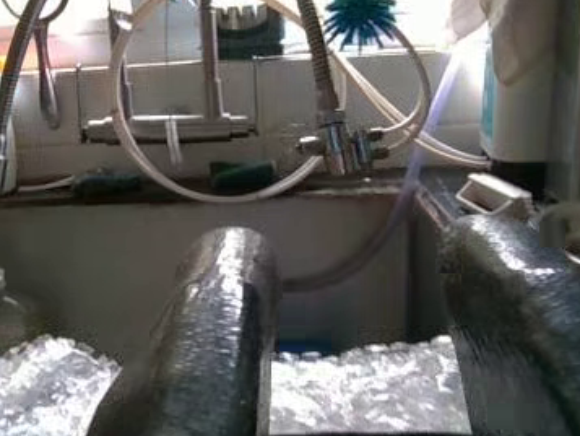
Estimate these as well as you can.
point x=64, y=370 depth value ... 254 mm
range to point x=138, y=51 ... 707 mm
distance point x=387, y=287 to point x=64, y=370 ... 489 mm
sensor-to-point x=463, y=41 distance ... 679 mm
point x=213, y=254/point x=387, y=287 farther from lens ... Point x=387, y=287
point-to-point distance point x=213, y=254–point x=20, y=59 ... 517 mm
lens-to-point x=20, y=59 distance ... 537 mm
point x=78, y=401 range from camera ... 235 mm
